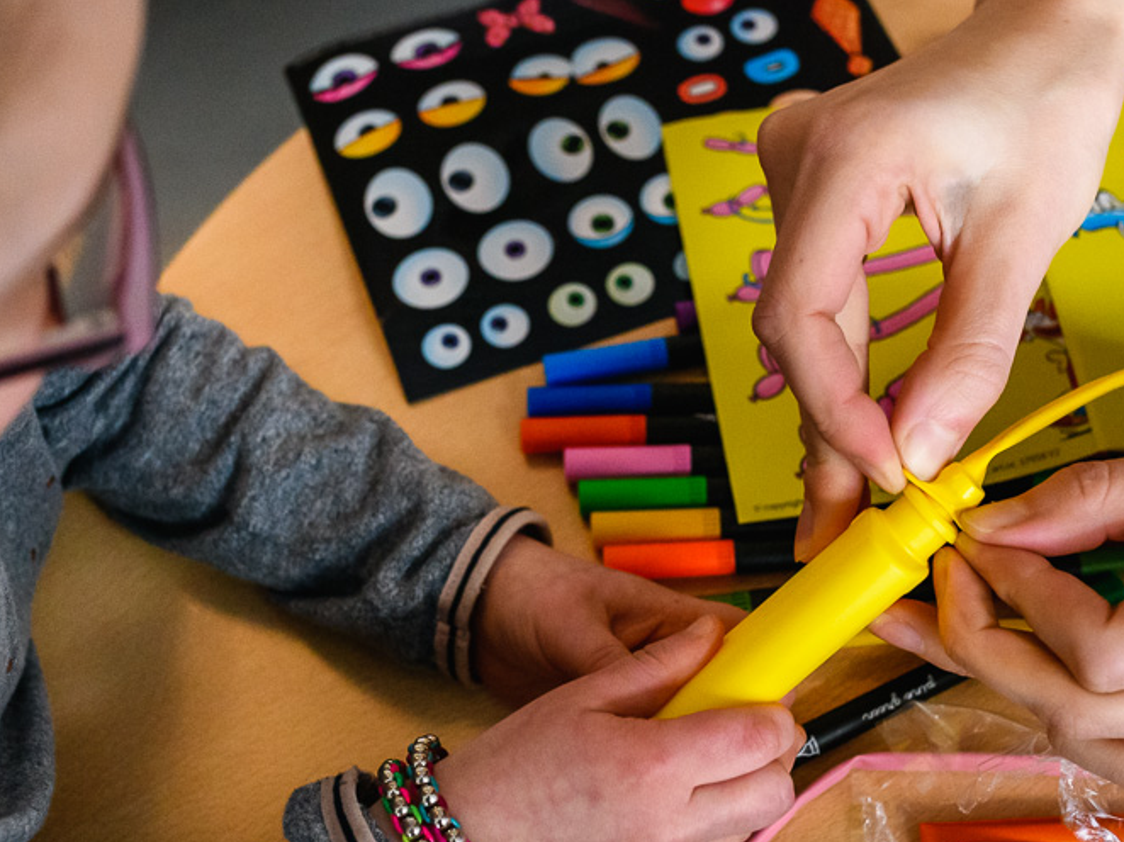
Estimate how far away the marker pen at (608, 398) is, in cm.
63.3
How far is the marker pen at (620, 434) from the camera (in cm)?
62.3
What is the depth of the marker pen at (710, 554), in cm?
58.0
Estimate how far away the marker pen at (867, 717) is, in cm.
53.7
